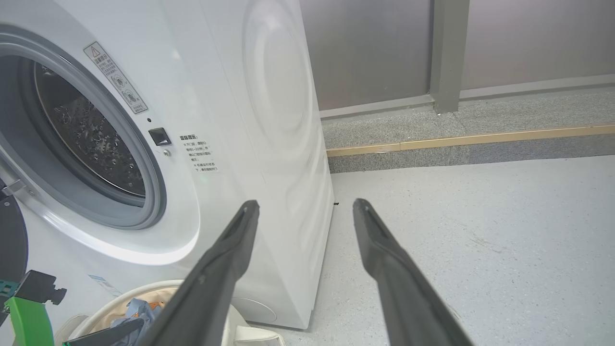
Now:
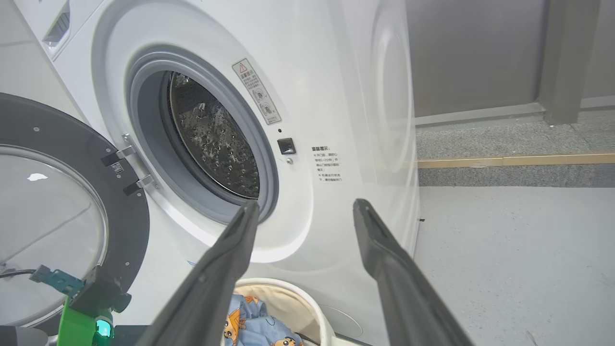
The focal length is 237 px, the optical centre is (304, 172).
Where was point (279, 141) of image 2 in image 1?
[151, 131]
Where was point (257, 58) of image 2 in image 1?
[104, 42]
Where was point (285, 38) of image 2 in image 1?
[128, 20]
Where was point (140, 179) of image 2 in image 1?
[7, 185]
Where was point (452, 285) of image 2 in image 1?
[359, 258]
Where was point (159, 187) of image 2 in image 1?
[35, 193]
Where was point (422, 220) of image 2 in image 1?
[336, 204]
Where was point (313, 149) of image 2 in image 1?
[181, 138]
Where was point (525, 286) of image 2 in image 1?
[415, 250]
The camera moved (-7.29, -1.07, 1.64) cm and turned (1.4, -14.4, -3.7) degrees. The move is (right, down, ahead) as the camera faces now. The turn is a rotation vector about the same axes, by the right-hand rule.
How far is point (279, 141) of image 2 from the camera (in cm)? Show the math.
Match in image 1: (151, 131)
Lens distortion: small
With the camera's turn undone = (151, 131) rotated by (-1.4, 14.4, 3.7) degrees = (228, 134)
Disparity in x = 228 - 279 = -51 px
Pixels from centre = 228 - 304 = -76 px
Depth = (focal length × move right - pixels from centre × move ahead) / disparity = (237 × (-7.29) - (-76) × 1.64) / (-51) = (-1727.73 - (-124.64)) / (-51) = -1603.09 / (-51) = 31.4 cm
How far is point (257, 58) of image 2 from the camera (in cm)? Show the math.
Match in image 1: (104, 42)
Lens distortion: too large to triangulate
Depth by eye ≈ 24.1 cm
